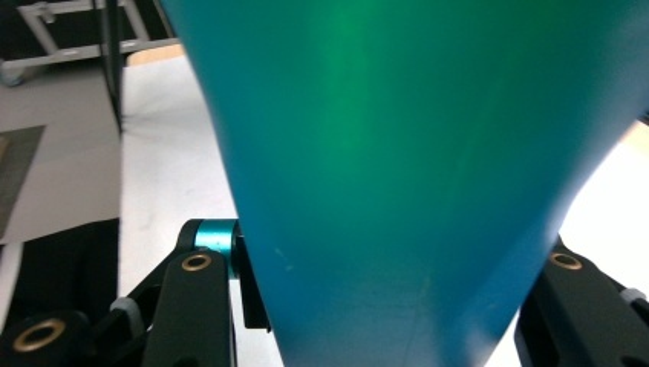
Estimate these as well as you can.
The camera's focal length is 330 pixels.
From the viewpoint of this photo, the point at <101, 164> is 145.5 cm away.
The point at <60, 196> sits 133.5 cm from the camera.
The point at <530, 349> sits 6.9 cm from the camera.
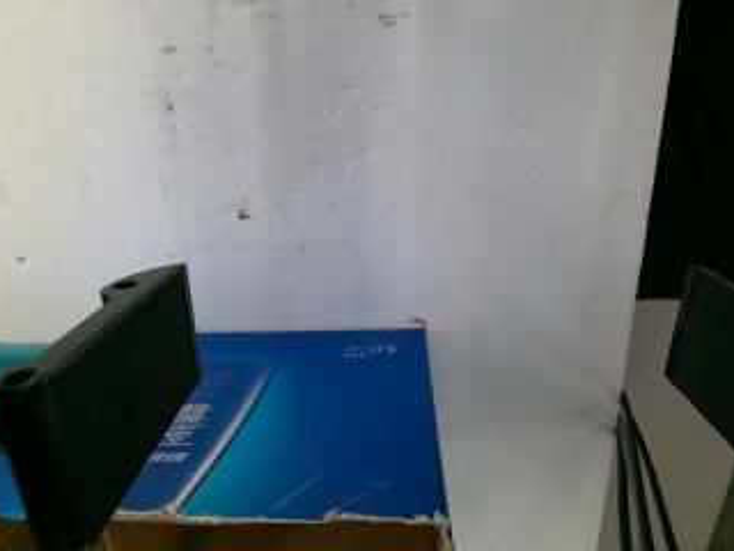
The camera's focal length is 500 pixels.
From the viewpoint of this photo, the point at <514, 154> is 29.7 cm away.
The point at <113, 109> sits 29.9 cm from the camera.
The point at <542, 221> sits 30.9 cm from the camera.
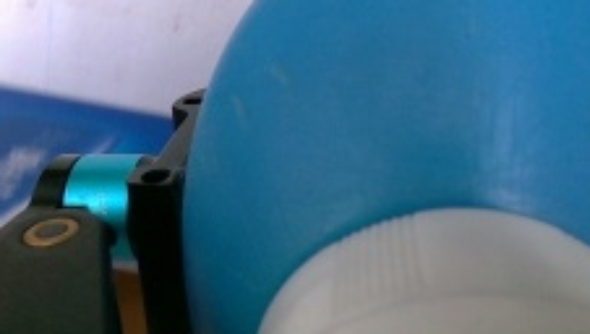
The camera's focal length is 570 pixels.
From the viewpoint of this photo, the point at <372, 270> is 6.6 cm away.
The point at <254, 142> sits 8.2 cm from the camera.
The point at <507, 97> sits 7.4 cm from the camera.
